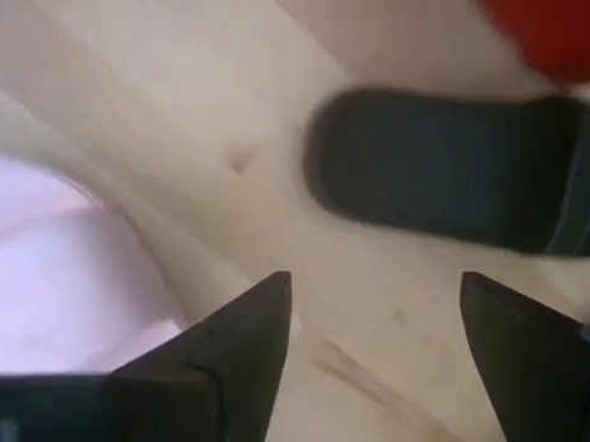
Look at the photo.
Q: Where is the black slide at x=535, y=177 left-right relative to the gripper fingers, and how far?
A: right by 10.7 centimetres B: left by 10.7 centimetres
A: A
Q: What's the offset between my fingertips and the pink slide at x=68, y=307, per axis of my own frame?
A: right by 14.4 centimetres, up by 5.0 centimetres, forward by 6.6 centimetres B: left by 14.4 centimetres, down by 5.0 centimetres, forward by 6.6 centimetres C: right by 14.4 centimetres, down by 5.0 centimetres, forward by 6.6 centimetres D: left by 14.4 centimetres, up by 5.0 centimetres, forward by 6.6 centimetres
A: B
Q: Would moving the gripper 20 centimetres in its pointing direction leave it still before the black slide at x=535, y=177?
A: Yes B: No
A: B
